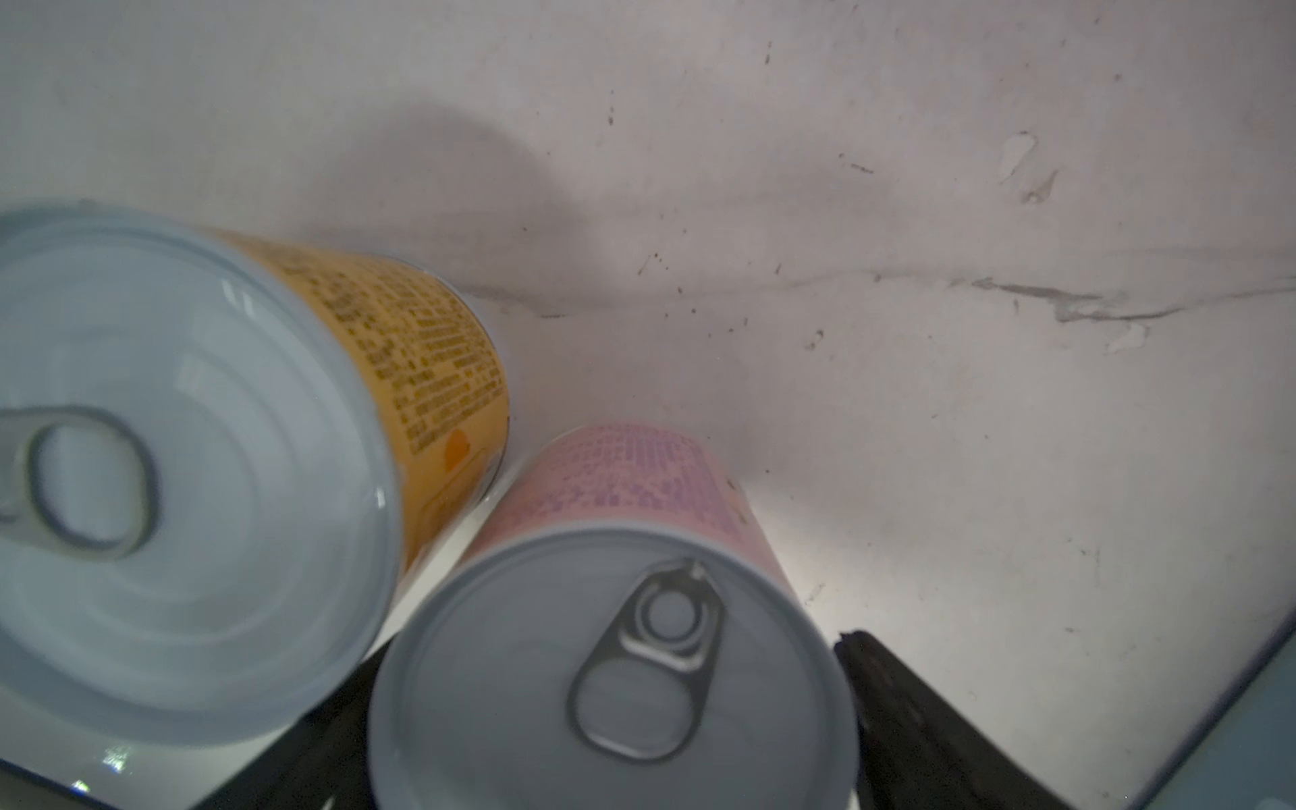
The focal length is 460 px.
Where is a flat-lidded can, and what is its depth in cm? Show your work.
Position in the image: (614, 667)
Endpoints: (412, 616), (807, 616)
Span in the image = 807 - 412 = 395 px
Actual span ≈ 5.9 cm
Distance from the camera = focal length · actual span / span in the image = 460 · 5.9 / 395 = 6.9 cm
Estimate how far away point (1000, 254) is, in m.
0.114
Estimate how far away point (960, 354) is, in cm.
11.9
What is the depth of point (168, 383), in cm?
6.2
